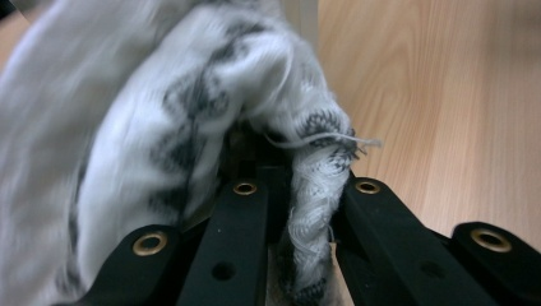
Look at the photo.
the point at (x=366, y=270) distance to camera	69 millimeters
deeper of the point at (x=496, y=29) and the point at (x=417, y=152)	the point at (x=496, y=29)
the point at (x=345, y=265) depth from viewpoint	79 millimeters
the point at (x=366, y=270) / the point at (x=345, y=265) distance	10 millimeters
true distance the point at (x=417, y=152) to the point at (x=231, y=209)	147 millimeters
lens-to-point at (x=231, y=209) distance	68 millimeters
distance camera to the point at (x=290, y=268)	81 millimeters
